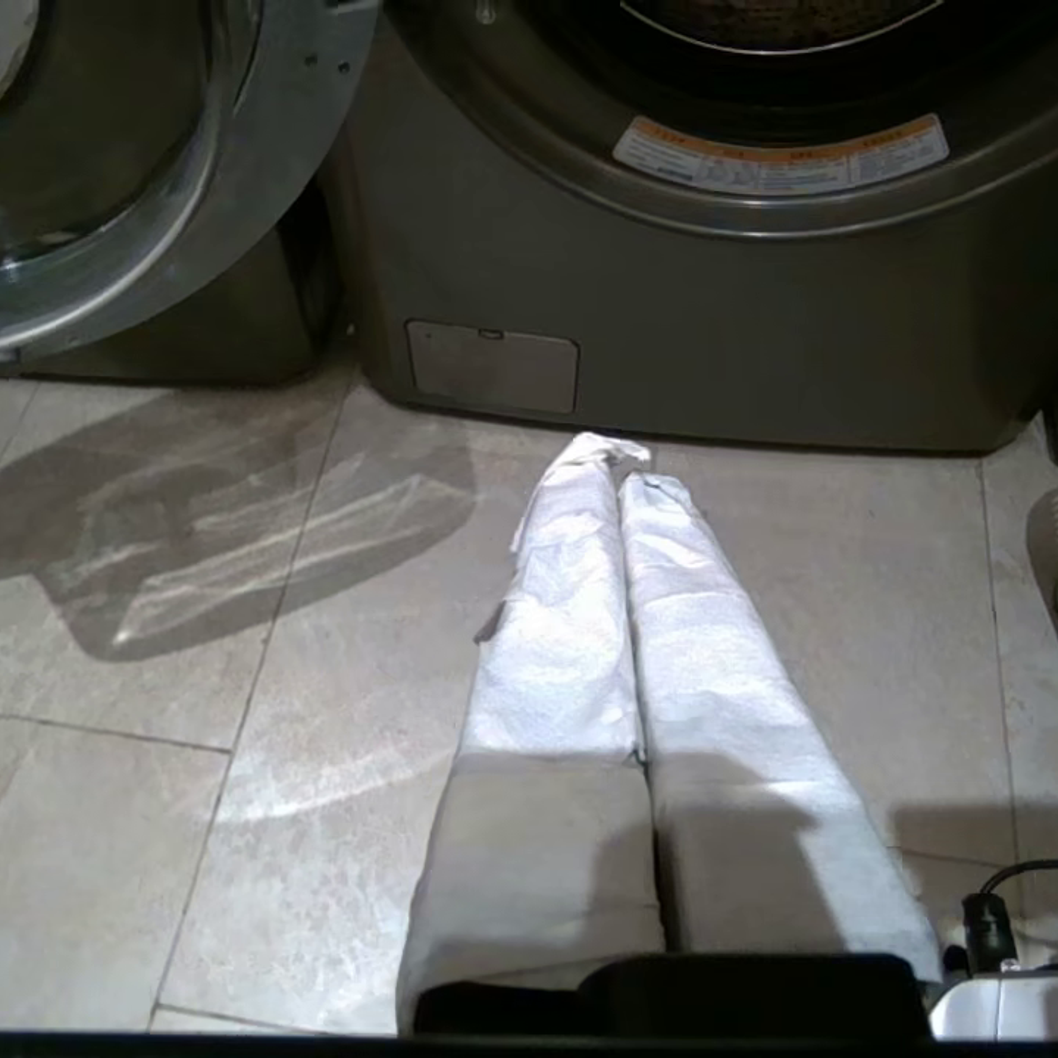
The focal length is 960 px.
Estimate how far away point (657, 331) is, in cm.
83.0
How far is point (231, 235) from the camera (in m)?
0.623
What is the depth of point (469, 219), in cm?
74.7
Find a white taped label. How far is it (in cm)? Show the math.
Location: (698, 163)
Edges: (614, 157), (947, 155)
Span in the image = sqrt((947 - 614)**2 + (157 - 155)**2) = 333 px
Actual span ~ 23.8 cm
Depth = focal length * actual span / span in the image = 960 * 23.8 / 333 = 68.6 cm
